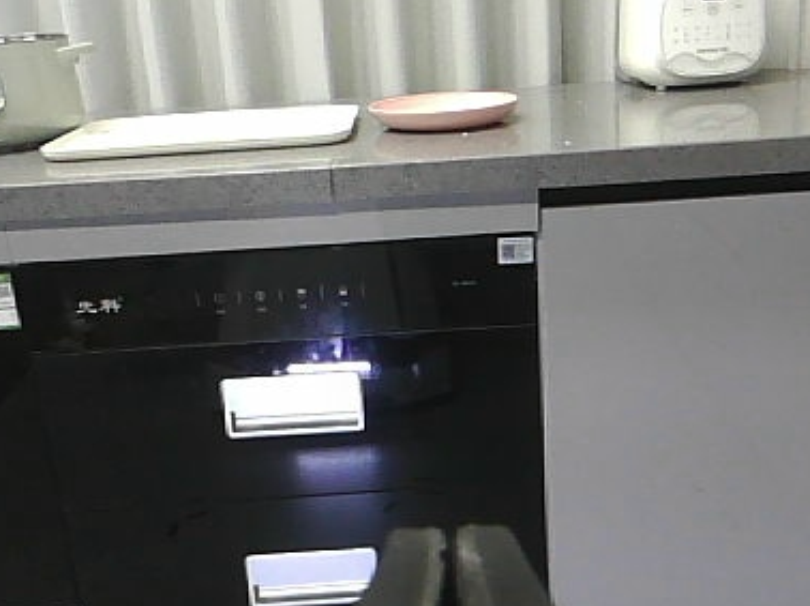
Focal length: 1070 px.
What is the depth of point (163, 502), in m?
1.307
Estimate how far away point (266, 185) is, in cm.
115.8
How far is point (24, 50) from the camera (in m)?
1.395
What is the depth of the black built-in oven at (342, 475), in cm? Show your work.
Real span ≈ 57.6 cm
Edge pixels: (64, 492), (541, 463)
Apparent span = √((541 - 64)² + (492 - 463)²) = 478 px
Depth = focal length × real span / apparent span = 1070 × 57.6 / 478 = 128.9 cm
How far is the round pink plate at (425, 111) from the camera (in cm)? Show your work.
Real span ≈ 17.4 cm
Edge pixels: (374, 114), (513, 108)
Apparent span = √((513 - 374)² + (114 - 108)²) = 139 px
Depth = focal length × real span / apparent span = 1070 × 17.4 / 139 = 133.9 cm
